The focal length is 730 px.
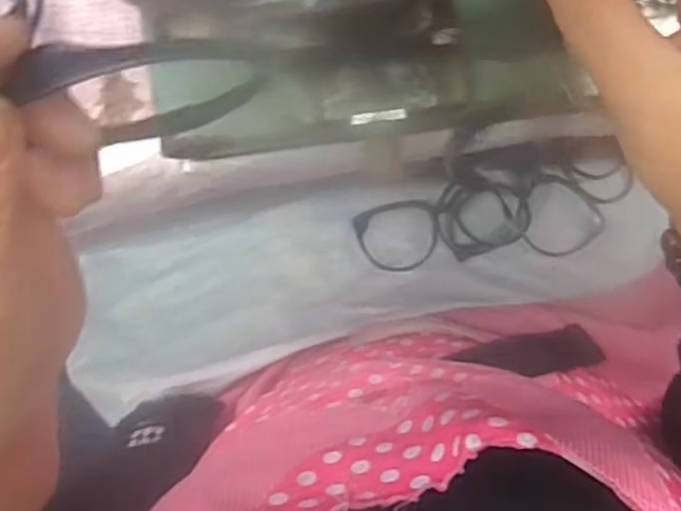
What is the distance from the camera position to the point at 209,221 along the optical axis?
0.631 metres

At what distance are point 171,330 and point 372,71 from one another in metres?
0.316

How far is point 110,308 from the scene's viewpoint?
0.610 meters

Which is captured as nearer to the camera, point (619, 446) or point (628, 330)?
point (619, 446)

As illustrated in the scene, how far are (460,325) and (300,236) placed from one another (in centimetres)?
16.9

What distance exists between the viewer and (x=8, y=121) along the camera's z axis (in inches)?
6.21

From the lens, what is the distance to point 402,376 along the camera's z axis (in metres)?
0.382

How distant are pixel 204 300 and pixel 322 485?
0.316m

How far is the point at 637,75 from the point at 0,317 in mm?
176

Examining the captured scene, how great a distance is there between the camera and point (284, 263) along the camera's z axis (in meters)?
0.586

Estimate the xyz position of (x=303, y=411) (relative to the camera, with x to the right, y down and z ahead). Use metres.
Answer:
(-0.016, 0.075, 0.364)

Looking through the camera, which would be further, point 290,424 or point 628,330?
point 628,330

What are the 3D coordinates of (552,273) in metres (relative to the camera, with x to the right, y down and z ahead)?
(0.165, 0.014, 0.551)

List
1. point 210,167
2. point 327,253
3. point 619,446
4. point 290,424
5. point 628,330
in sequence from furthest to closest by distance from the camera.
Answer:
1. point 327,253
2. point 628,330
3. point 210,167
4. point 290,424
5. point 619,446

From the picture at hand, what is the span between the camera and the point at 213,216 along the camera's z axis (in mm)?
633

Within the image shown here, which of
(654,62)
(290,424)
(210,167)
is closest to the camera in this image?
(654,62)

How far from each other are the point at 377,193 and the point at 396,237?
4.1 centimetres

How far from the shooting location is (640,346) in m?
0.495

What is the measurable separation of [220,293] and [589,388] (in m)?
0.289

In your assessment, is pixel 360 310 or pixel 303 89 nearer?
pixel 303 89

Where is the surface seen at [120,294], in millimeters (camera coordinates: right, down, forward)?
(-171, 30, 614)

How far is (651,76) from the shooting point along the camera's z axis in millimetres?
196

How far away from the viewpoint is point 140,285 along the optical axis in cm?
61.5
